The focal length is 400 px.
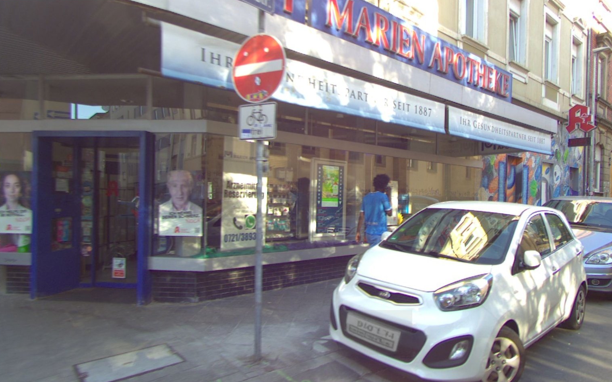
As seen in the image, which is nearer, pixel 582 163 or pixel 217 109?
pixel 217 109

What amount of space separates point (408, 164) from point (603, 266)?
459 cm

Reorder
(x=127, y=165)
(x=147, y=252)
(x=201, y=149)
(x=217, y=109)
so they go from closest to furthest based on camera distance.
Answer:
(x=147, y=252) < (x=201, y=149) < (x=217, y=109) < (x=127, y=165)

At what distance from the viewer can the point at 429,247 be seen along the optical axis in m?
4.01

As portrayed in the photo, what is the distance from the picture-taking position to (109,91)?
252 inches

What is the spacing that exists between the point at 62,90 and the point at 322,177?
439cm

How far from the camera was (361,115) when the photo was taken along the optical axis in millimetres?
5046

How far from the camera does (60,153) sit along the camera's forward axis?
30.6 ft

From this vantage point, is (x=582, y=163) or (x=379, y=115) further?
(x=582, y=163)

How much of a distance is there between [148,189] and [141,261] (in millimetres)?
1331

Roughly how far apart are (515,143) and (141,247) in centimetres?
709

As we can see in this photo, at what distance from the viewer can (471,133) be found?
22.5 feet

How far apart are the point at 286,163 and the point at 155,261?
2.87 meters

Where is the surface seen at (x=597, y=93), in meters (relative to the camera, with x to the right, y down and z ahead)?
(11.27, -3.63, 15.21)

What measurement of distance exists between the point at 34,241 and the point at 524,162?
12238mm

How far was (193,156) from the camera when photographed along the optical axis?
5644 mm

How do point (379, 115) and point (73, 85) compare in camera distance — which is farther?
point (73, 85)

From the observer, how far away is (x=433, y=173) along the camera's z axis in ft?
33.2

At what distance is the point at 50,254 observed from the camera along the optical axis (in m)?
5.69

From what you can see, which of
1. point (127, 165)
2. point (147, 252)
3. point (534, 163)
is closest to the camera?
point (147, 252)

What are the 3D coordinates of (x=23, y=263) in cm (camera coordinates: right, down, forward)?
(-389, 96, 560)

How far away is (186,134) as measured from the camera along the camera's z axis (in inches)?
219

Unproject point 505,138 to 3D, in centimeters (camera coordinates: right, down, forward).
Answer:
(390, -99, 772)
